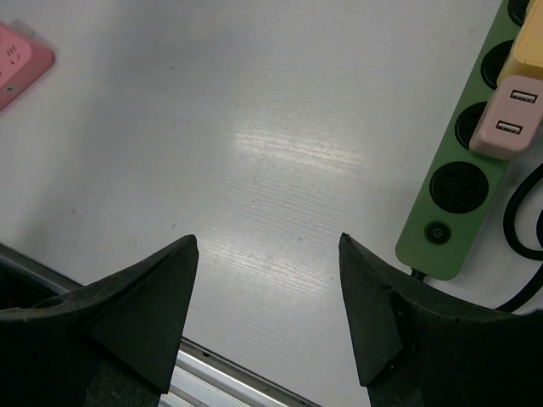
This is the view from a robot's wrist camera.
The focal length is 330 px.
Operator: If a spotlight crossed the photo starting at the right edge, would it light the yellow plug at pixel [524, 61] before or after lighting the centre?
A. before B. after
Robot: A
Operator: To reach the yellow plug at pixel [524, 61] from the image centre, should the gripper move away from or towards the image's left edge?
A. towards B. away from
Robot: B
Operator: After a quarter turn to the left, which edge would the green power strip at pixel [462, 178] be closer to, the top or bottom?
A. bottom B. top
Robot: B
